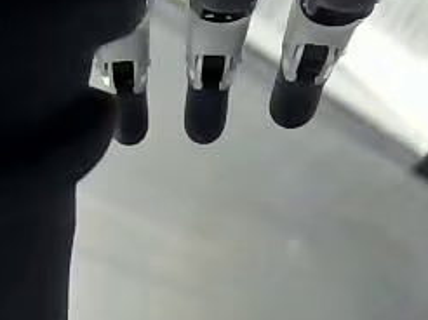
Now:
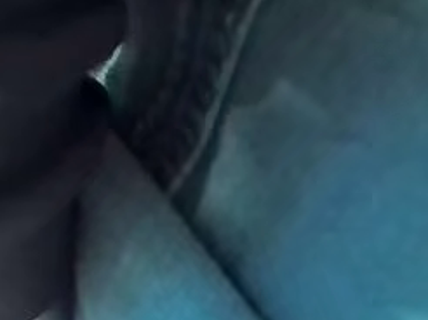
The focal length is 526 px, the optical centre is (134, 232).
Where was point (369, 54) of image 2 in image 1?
out of view
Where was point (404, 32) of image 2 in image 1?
out of view
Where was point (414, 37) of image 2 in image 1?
out of view
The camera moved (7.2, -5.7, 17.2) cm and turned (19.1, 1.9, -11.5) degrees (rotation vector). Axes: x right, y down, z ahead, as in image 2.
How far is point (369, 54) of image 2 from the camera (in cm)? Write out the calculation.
In image 1: out of view, so can't triangulate
Estimated depth ≈ 8.4 cm
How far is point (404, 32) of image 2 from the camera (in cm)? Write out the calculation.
In image 1: out of view, so can't triangulate
Estimated depth ≈ 8.2 cm
